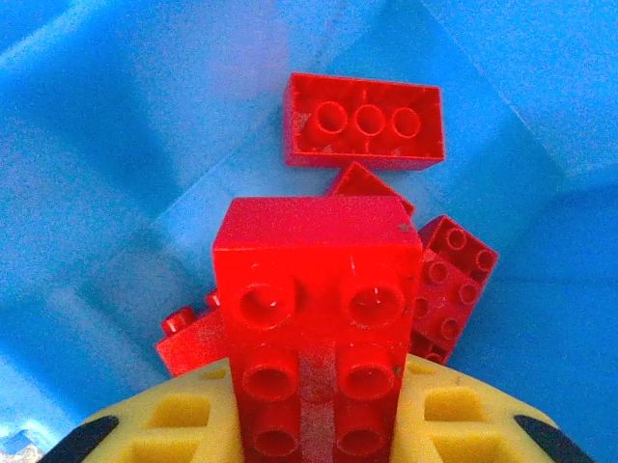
What's the distance to the rectangular red block at pixel (363, 123) from the camera position?
Answer:
Approx. 157 mm
What's the distance to the red brick at pixel (319, 318) from the camera position?
Answer:
Approx. 62 mm
What's the distance to the spot at pixel (489, 338) from the camera position?
Answer:
Approx. 152 mm
